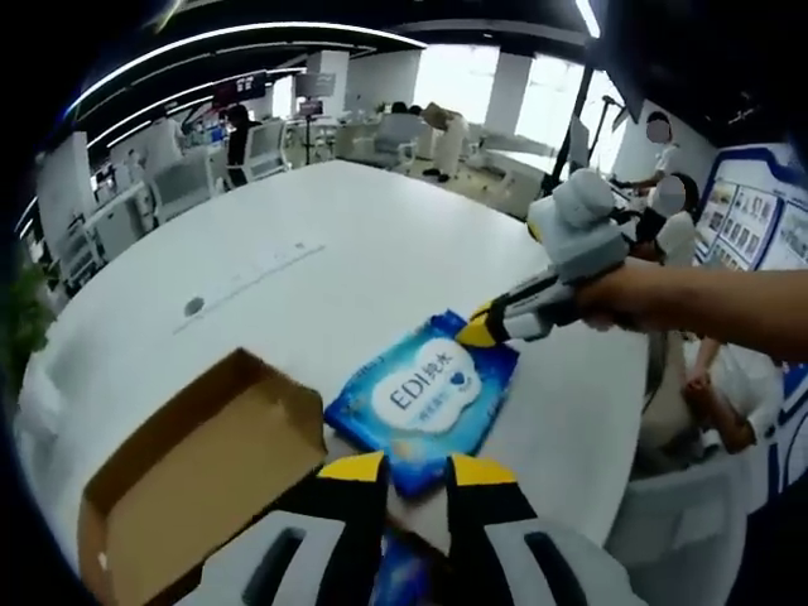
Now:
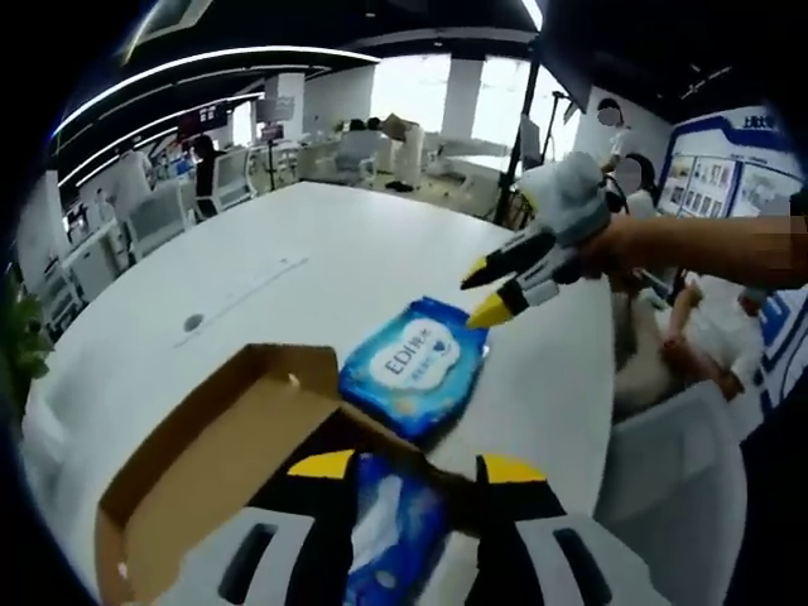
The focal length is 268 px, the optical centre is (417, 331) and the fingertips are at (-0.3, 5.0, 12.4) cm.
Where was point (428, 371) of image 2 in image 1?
[440, 410]
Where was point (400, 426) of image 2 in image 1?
[398, 475]
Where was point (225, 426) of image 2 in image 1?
[211, 434]
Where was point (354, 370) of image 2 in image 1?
[353, 397]
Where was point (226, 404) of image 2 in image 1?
[215, 409]
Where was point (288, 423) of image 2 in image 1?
[272, 456]
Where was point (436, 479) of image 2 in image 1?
[423, 547]
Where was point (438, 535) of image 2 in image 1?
[419, 600]
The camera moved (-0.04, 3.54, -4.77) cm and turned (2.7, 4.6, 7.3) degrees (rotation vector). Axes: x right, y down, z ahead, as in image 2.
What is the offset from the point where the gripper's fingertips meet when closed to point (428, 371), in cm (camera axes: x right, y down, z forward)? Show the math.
Same point in image 1: (440, 410)
Lens distortion: small
Corrected for the turn = (440, 410) rotated by (-2.7, -4.6, -7.3) degrees = (429, 421)
Shift in y = 421 - 371 = 50 px
Pixels from centre = 421 - 331 = 90 px
Depth = (focal length * move down - pixels from centre * move ahead) / shift = (268 * 3.54 - 90 * (-4.77)) / 50 = (948.72 - (-429.3)) / 50 = 1378.02 / 50 = 27.6 cm
Right of the camera = (x - centre x) * depth / focal length = (428 - 417) * 27.6 / 268 = 1.1 cm
Down from the camera = (y - centre y) * depth / focal length = (371 - 331) * 27.6 / 268 = 4.1 cm
Offset = (right, down, depth) - fingertips = (1.1, 4.1, 27.6) - (-0.3, 5.0, 12.4) = (1.4, -0.9, 15.2) cm
Between the fingers? no
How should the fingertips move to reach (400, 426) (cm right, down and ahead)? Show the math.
Same point in image 1: (398, 475)
Lens distortion: too large to triangulate
Depth by eye ~ 22.0 cm
Right of the camera ~ -1.5 cm
Down from the camera ~ 8.1 cm
Offset = (right, down, depth) - fingertips = (-1.5, 8.1, 22.0) - (-0.3, 5.0, 12.4) = (-1.2, 3.1, 9.6) cm
Between the fingers? no
